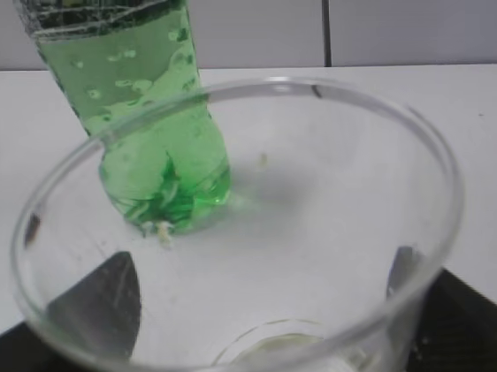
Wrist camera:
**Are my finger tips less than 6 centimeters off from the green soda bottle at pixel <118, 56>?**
nope

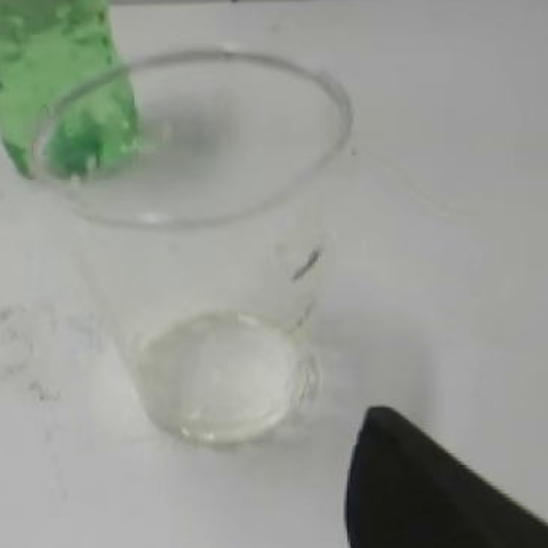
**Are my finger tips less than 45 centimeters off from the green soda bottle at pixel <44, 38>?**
yep

